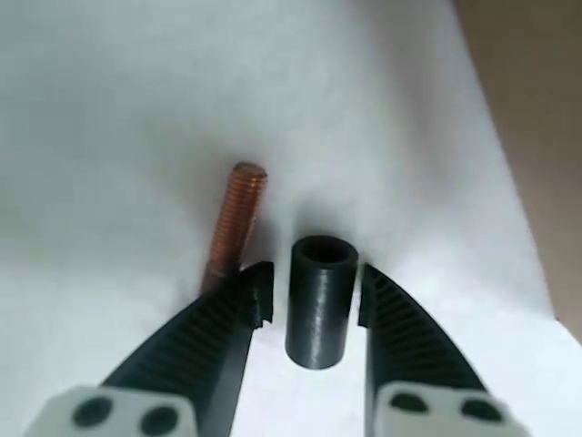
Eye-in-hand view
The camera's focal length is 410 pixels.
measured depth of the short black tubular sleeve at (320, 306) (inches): 5
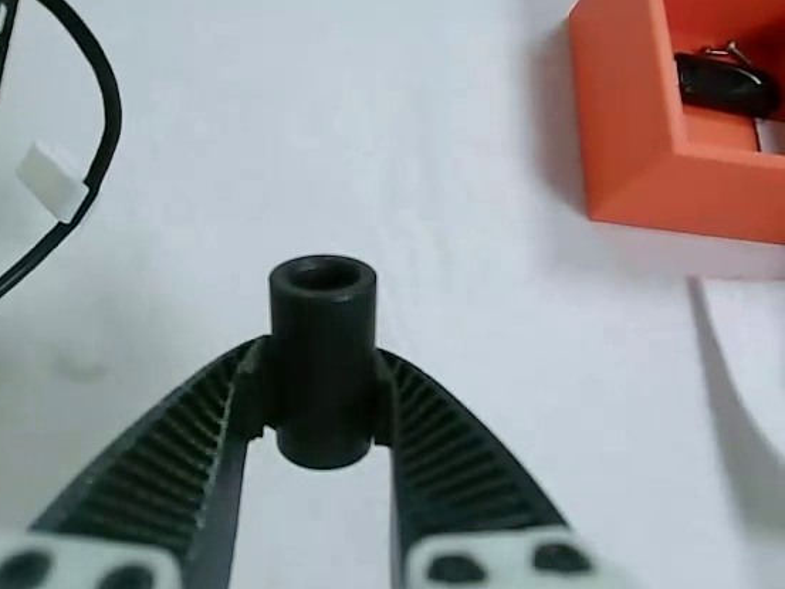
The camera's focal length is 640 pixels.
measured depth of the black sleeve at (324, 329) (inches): 5
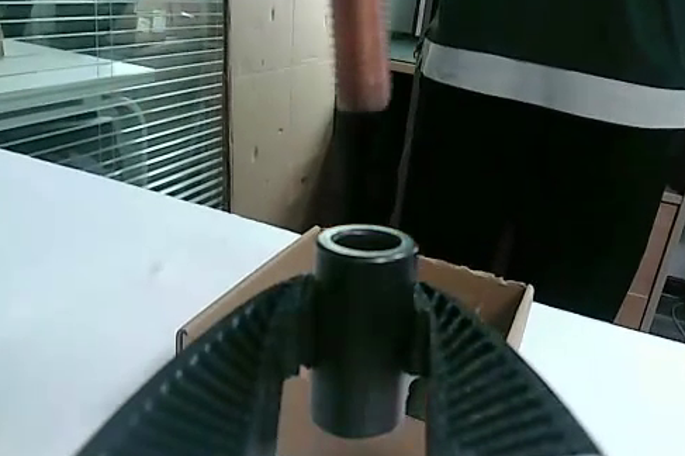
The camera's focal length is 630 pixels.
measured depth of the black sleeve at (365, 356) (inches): 5
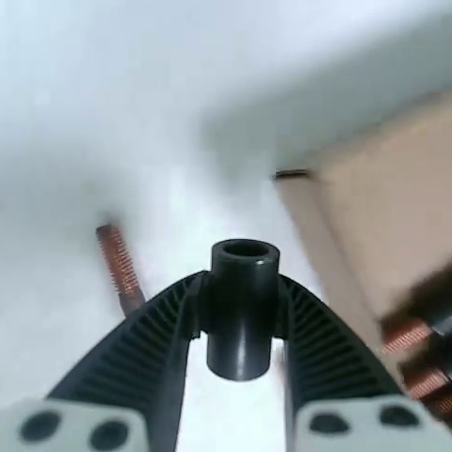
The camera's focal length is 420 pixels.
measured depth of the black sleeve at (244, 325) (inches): 5
